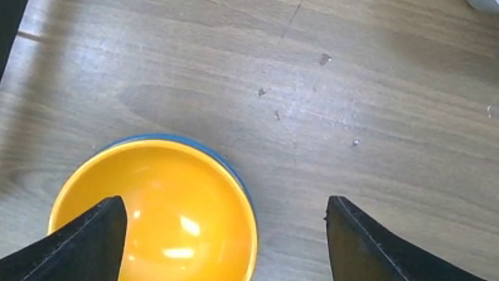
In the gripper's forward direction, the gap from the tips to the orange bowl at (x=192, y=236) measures 3 inches.
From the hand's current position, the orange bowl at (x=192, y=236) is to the left.
